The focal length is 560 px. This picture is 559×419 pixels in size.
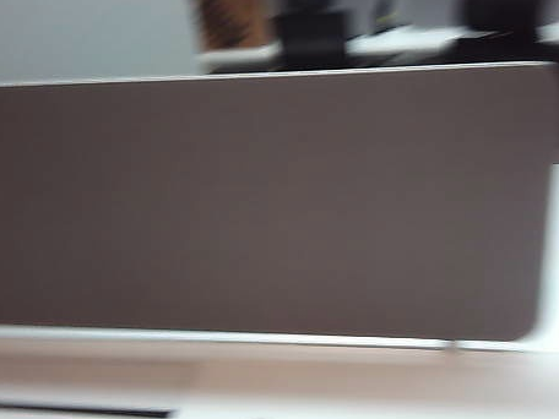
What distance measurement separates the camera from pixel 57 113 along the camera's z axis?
583mm

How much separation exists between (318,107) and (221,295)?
25.5 cm

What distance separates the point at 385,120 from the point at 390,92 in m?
0.027

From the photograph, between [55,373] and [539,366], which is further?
[55,373]

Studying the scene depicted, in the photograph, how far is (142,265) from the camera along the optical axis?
0.652 metres

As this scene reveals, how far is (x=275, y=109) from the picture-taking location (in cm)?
55.3

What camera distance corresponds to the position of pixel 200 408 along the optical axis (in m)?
0.619

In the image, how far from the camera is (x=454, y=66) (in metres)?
0.519

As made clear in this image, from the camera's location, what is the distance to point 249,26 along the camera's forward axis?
2.972m

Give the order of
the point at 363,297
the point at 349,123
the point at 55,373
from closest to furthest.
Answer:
1. the point at 349,123
2. the point at 363,297
3. the point at 55,373

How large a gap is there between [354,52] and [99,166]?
81.04 inches

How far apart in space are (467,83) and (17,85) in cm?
44.3

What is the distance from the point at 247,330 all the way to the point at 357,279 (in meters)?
0.154

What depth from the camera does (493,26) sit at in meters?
2.105

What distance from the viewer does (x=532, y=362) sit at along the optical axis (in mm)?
653

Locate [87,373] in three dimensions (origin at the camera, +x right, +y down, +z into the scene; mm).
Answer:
(-238, 203, 695)

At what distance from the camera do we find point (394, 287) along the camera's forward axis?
62.7 cm

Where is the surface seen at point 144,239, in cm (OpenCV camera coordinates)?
(-15.3, 3.4, 63.6)

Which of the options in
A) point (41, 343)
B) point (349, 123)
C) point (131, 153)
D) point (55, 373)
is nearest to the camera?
point (349, 123)

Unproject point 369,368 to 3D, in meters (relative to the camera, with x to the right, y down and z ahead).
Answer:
(0.108, 0.191, 0.662)

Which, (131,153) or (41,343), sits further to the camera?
(41,343)

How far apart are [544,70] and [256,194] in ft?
0.987

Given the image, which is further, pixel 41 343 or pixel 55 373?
pixel 41 343
